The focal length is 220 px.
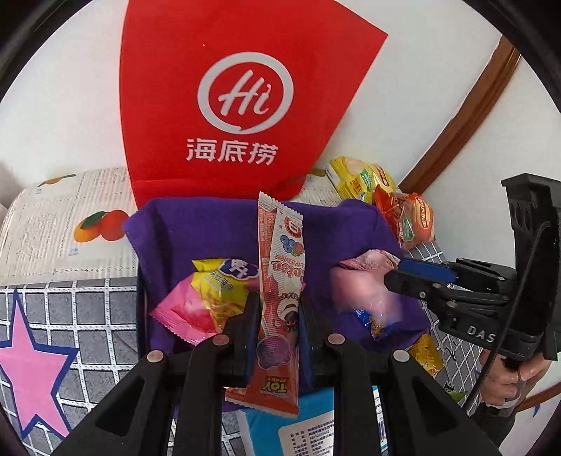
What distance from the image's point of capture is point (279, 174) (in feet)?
0.833

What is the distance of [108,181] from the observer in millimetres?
238

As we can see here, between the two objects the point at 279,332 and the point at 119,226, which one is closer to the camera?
the point at 279,332

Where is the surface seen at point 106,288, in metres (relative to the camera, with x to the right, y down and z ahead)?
(-0.173, 0.045, 0.165)

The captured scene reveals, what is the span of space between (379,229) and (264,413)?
0.961 feet

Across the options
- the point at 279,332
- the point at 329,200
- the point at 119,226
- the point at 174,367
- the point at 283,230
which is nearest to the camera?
the point at 174,367

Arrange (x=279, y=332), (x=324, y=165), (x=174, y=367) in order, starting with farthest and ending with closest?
(x=324, y=165)
(x=279, y=332)
(x=174, y=367)

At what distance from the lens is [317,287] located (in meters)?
0.249

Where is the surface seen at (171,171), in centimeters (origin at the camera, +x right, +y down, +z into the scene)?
(-11.4, -7.8, 20.4)

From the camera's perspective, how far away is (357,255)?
0.300m

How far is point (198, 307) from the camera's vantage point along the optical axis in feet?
0.517

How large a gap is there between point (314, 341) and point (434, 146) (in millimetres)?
665

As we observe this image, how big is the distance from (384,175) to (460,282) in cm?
31.2

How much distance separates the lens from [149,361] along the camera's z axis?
0.198 feet

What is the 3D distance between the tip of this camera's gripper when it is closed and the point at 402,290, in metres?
0.103

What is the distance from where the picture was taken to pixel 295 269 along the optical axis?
0.117 meters

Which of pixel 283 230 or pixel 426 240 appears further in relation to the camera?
pixel 426 240

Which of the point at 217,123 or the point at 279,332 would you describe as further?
the point at 217,123

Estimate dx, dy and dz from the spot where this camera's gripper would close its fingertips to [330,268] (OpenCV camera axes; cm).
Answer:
(6.9, -0.3, 14.1)

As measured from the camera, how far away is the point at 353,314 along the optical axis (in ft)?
0.785

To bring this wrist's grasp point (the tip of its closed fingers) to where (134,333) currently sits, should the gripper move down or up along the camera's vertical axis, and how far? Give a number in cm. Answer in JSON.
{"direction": "down", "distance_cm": 4.9}

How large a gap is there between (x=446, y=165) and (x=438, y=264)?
0.531 meters

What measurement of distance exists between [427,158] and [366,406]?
2.243ft

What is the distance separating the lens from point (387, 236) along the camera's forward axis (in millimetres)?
303

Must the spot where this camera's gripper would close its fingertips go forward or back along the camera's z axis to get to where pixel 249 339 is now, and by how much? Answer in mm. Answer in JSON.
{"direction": "back", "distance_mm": 50}

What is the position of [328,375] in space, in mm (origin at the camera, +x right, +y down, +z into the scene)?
(18, 47, 65)

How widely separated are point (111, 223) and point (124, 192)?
0.187ft
